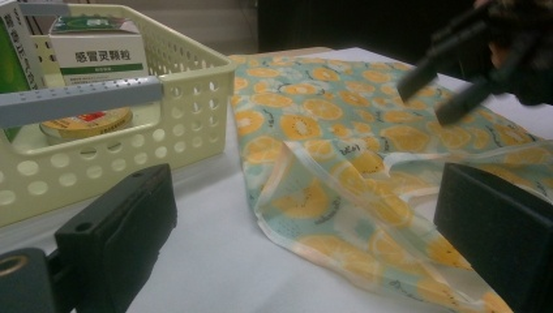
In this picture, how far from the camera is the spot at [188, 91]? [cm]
20.0
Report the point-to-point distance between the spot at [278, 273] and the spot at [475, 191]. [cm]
12.4
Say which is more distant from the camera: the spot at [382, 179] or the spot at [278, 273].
spot at [382, 179]
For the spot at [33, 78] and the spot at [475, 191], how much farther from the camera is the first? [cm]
21.9
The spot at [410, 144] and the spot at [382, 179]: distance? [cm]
8.3
